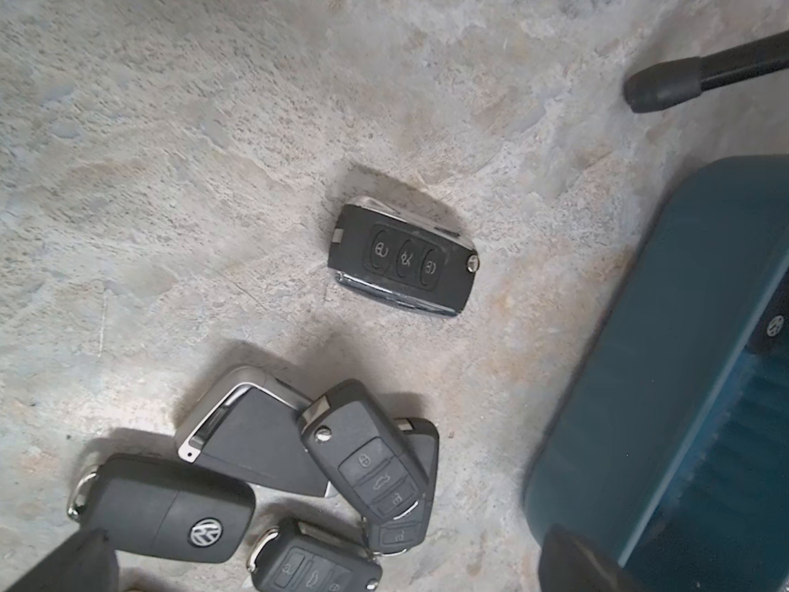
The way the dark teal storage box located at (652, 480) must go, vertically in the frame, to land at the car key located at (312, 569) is down.
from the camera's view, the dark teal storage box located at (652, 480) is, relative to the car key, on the right.
